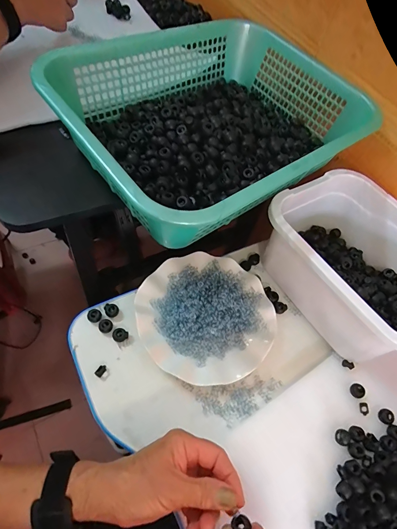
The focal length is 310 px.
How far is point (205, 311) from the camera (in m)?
0.41
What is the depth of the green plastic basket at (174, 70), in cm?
41.8
